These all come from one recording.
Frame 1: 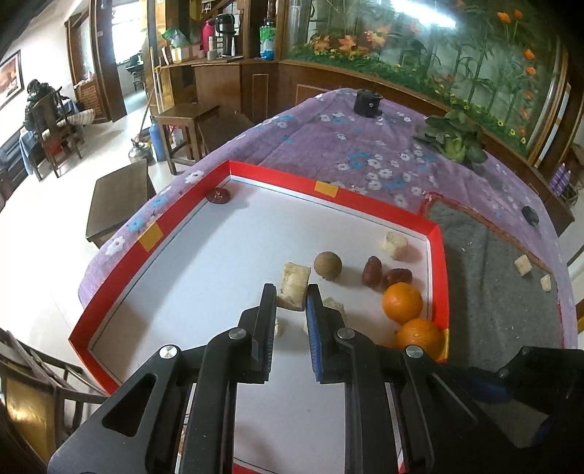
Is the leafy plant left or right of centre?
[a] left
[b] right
[b]
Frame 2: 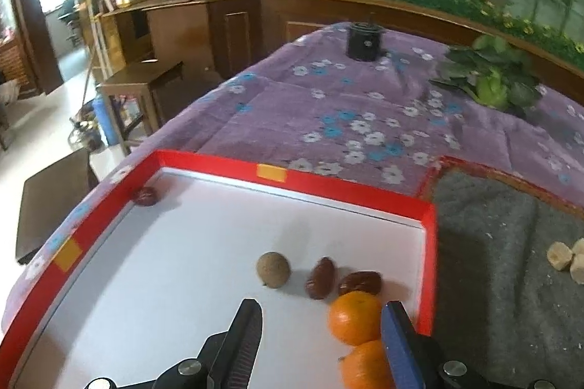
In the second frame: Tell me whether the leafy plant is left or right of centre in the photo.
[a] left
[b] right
[b]
